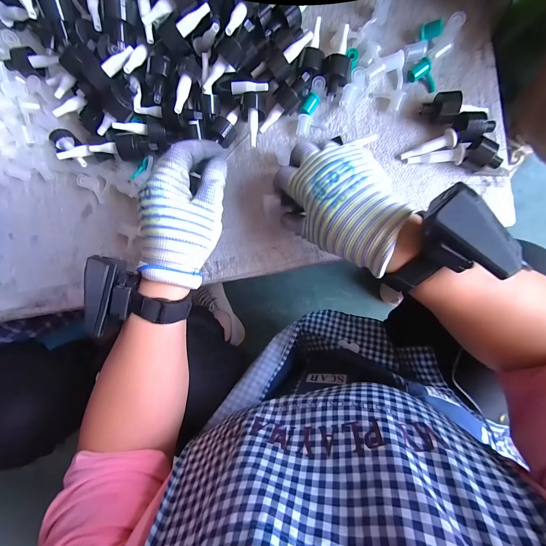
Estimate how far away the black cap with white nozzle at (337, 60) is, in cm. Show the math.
Endpoints: (345, 24), (339, 89)
Real size ≈ 7.6 cm
Size in the image = √((345 - 339)² + (89 - 24)²) = 65 px
Focal length ≈ 260 px
Distance from the camera = focal length · real size / size in the image = 260 · 7.6 / 65 = 30.4 cm
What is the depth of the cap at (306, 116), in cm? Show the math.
Endpoints: (314, 92), (299, 135)
Real size ≈ 5.5 cm
Size in the image = √((314 - 299)² + (135 - 92)²) = 46 px
Distance from the camera = focal length · real size / size in the image = 260 · 5.5 / 46 = 31.1 cm
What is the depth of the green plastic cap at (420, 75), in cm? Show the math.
Endpoints: (428, 58), (428, 92)
Real size ≈ 4.0 cm
Size in the image = 92 - 58 = 34 px
Distance from the camera = focal length · real size / size in the image = 260 · 4.0 / 34 = 30.6 cm
